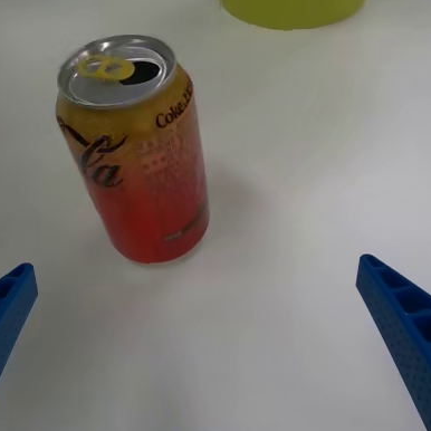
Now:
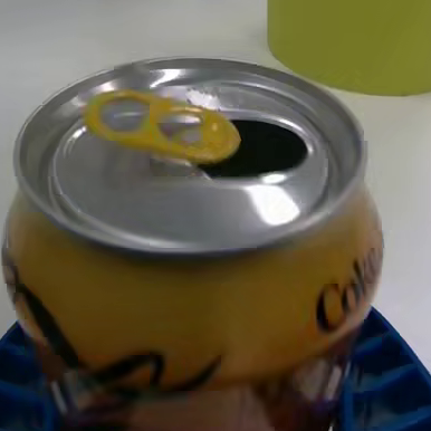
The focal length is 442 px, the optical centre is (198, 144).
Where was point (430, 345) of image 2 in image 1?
[288, 176]
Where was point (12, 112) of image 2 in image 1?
[37, 67]
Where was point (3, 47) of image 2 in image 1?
[23, 20]
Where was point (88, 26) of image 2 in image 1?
out of view
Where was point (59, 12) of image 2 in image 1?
out of view
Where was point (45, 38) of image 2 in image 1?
[53, 10]
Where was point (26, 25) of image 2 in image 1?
[37, 0]
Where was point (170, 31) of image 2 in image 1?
out of view
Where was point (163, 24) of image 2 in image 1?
out of view
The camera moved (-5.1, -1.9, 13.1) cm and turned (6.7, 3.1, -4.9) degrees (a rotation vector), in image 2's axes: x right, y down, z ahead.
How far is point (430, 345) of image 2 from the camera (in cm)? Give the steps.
In image 1: (288, 176)
Lens distortion: small
With the camera's turn undone = (288, 176) rotated by (-6.7, -3.1, 4.9) degrees = (259, 235)
Shift in x = 259 - 430 = -171 px
Pixels from centre = 259 - 198 = 61 px
Depth = (focal length * move right - pixels from centre * move ahead) / shift = (442 * (-5.1) - 61 * 13.1) / (-171) = (-2254.2 - 799.1) / (-171) = -3053.3 / (-171) = 17.9 cm
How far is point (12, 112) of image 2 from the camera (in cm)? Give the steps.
In image 1: (37, 67)
Lens distortion: small
With the camera's turn undone = (37, 67) rotated by (-6.7, -3.1, 4.9) degrees = (17, 104)
Shift in y = 104 - 112 = -8 px, too small to triangulate
Depth by eye: about 30.1 cm
